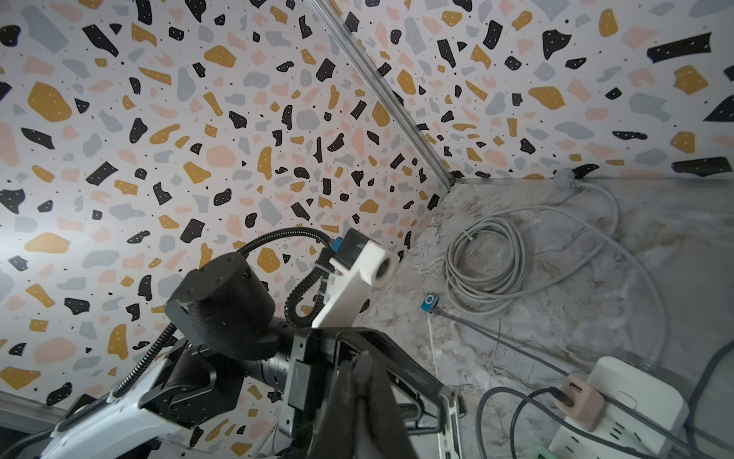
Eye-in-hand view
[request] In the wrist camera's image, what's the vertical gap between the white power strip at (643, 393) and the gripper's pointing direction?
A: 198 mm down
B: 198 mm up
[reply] A
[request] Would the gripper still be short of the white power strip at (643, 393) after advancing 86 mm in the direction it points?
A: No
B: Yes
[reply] B
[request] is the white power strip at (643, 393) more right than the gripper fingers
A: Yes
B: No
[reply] A
